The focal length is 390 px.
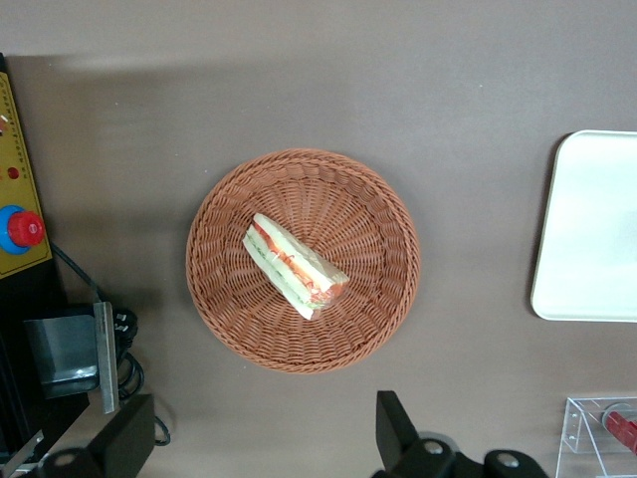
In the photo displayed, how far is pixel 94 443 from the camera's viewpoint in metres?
0.109

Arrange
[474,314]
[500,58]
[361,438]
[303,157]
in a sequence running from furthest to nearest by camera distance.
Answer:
[361,438] > [474,314] > [500,58] > [303,157]

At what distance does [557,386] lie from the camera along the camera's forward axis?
0.591m

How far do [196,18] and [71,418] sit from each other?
1.825ft

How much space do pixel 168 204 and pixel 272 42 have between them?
249 mm

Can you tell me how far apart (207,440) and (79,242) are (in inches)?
14.04

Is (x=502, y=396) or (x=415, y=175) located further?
(x=502, y=396)

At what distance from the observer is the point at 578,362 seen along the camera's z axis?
0.582m

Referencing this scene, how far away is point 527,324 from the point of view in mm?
566

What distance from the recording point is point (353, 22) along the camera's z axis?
1.552ft

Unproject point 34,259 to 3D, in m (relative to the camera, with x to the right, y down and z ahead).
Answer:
(-0.365, 0.020, 0.488)

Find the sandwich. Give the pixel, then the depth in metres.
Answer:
[293, 266], 0.441 metres

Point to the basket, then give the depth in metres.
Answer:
(228, 310), 0.524 metres

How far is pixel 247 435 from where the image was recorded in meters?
0.604

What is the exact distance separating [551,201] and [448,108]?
0.192 m

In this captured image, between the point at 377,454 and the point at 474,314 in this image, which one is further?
the point at 377,454

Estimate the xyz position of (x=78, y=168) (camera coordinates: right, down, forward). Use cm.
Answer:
(-32.2, -10.0, 50.8)

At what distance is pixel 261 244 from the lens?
480 millimetres

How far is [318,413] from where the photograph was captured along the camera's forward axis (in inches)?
23.48
